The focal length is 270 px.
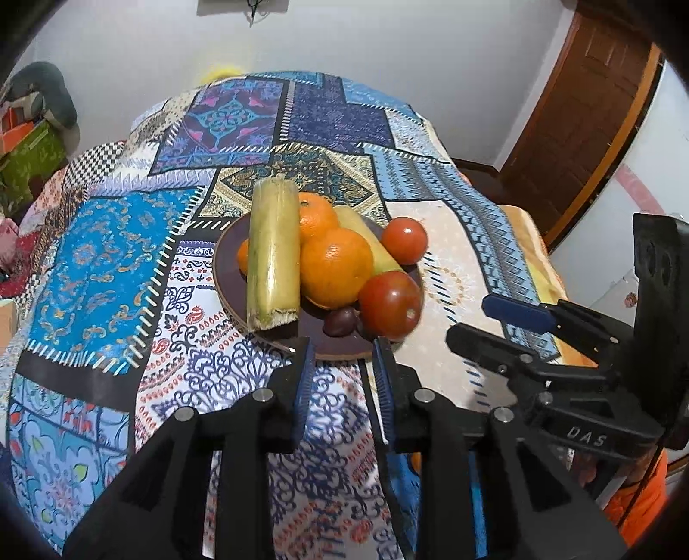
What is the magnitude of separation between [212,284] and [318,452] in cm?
15.7

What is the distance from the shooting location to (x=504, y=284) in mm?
283

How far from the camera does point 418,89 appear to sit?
4.084ft

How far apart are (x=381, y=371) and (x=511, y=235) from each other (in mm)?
329

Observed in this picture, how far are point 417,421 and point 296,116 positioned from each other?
47.7 centimetres

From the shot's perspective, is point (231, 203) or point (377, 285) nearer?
point (377, 285)

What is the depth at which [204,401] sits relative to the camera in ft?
0.477

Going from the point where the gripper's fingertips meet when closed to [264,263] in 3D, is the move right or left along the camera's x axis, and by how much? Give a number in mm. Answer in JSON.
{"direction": "left", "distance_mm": 51}

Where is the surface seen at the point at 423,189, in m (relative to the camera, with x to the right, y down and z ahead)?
(0.125, -0.141, 0.395)

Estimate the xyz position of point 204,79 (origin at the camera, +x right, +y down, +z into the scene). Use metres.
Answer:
(-0.669, -0.938, 0.850)

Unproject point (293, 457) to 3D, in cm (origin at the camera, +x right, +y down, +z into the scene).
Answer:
(-3.2, 11.2, 13.5)

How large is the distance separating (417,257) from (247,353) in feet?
0.575

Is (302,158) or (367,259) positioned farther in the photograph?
(302,158)

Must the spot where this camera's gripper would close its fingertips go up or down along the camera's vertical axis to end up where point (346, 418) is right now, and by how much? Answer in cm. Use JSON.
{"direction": "down", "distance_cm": 6.1}

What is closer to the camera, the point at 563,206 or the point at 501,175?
the point at 563,206

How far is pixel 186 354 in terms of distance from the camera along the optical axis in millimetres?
167

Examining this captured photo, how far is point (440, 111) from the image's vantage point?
4.624 ft

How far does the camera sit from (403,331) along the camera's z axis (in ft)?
0.596

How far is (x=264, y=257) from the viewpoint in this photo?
0.162m

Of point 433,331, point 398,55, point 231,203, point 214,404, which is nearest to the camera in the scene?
point 214,404

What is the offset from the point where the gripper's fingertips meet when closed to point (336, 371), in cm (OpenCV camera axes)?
(-0.6, 3.4, 5.4)

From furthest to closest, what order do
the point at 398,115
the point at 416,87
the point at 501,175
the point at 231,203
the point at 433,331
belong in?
the point at 501,175, the point at 416,87, the point at 398,115, the point at 231,203, the point at 433,331

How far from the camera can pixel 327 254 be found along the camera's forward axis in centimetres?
18.3

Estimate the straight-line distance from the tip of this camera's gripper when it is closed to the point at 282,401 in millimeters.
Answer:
59

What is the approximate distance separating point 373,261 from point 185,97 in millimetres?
569

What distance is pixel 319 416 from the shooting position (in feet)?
0.519

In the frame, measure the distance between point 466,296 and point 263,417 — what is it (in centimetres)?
25.7
